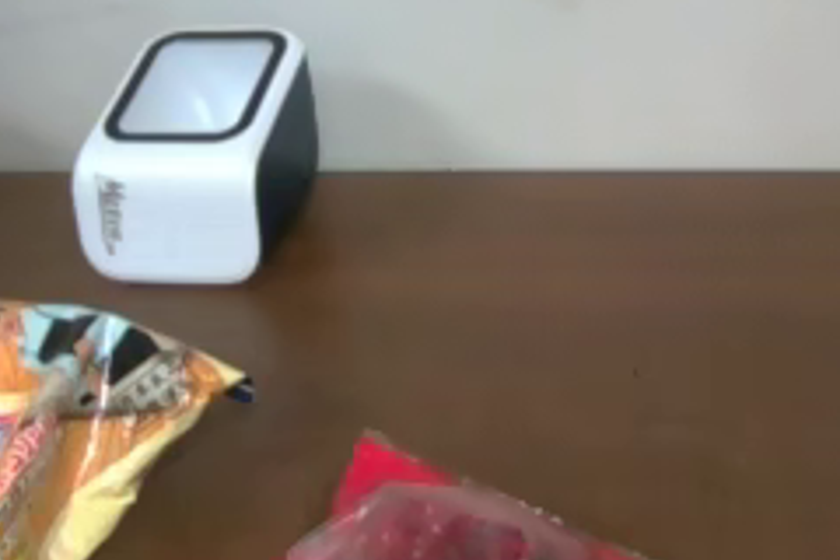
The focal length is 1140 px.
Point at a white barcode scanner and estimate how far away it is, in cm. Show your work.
Position in the image: (194, 145)
Edges: (75, 157), (316, 157)
Size in pixels = 316 - 75 = 241 px
True size ≈ 11.6 cm
Distance = focal length × true size / size in pixels = 1140 × 11.6 / 241 = 54.9 cm
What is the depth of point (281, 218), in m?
0.554
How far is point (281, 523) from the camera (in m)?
0.383
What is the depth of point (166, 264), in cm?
53.0
